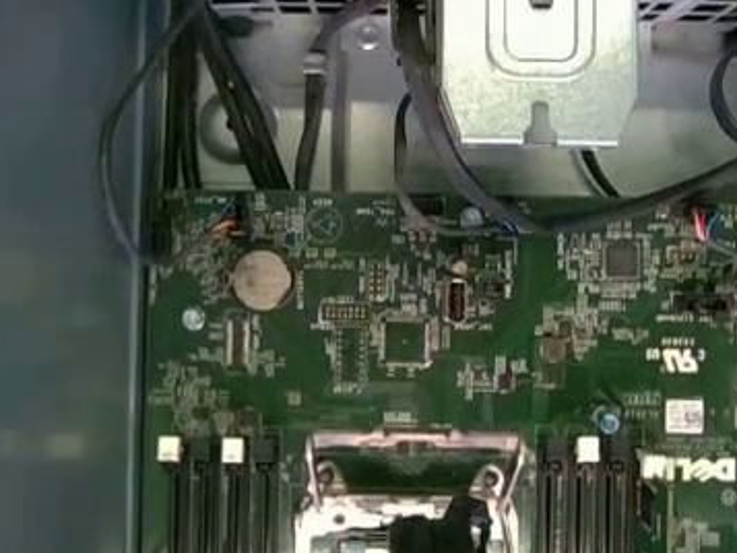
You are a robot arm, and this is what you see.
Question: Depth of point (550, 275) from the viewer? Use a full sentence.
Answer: Seen from the camera, point (550, 275) lies at a depth of 11 in.

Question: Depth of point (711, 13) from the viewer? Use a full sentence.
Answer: Seen from the camera, point (711, 13) lies at a depth of 11 in.

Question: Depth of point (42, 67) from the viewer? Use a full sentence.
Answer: Seen from the camera, point (42, 67) lies at a depth of 8 in.

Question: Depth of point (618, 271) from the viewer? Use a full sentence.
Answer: Seen from the camera, point (618, 271) lies at a depth of 11 in.

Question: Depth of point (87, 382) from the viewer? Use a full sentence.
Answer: Seen from the camera, point (87, 382) lies at a depth of 9 in.

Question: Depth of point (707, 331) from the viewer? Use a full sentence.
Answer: Seen from the camera, point (707, 331) lies at a depth of 11 in.

